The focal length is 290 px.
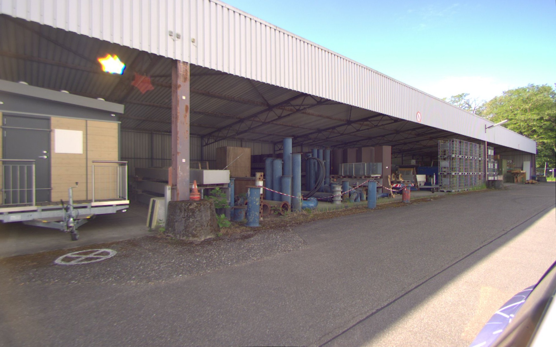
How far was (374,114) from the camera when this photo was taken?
1952 cm

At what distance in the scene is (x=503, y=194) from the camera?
1742 centimetres

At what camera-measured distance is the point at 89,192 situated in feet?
23.8

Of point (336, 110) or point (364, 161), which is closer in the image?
point (364, 161)

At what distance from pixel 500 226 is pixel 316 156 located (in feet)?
26.4

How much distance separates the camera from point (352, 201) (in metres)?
12.2

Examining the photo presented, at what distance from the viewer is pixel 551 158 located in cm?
4868

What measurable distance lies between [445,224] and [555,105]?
57.7m

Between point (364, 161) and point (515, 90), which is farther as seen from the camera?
point (515, 90)

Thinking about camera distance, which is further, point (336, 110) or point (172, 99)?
point (336, 110)

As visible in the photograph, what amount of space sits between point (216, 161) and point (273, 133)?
724cm

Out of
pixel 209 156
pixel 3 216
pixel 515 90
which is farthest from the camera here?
pixel 515 90

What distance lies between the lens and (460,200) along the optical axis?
13.7 meters

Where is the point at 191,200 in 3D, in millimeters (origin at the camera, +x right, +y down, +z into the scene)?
(-1818, 638, 6332)

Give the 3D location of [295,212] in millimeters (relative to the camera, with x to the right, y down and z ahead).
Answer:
(668, 1272, 9038)

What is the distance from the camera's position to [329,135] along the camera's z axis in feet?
87.6

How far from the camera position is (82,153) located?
7168 mm

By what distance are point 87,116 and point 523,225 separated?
1174 cm

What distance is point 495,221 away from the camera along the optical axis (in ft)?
26.6

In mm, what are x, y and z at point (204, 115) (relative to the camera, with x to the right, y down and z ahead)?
(-4244, -3209, 17476)

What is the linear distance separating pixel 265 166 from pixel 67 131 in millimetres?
5779

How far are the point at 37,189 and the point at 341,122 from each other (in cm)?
1913

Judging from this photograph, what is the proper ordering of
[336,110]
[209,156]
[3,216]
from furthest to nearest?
1. [209,156]
2. [336,110]
3. [3,216]
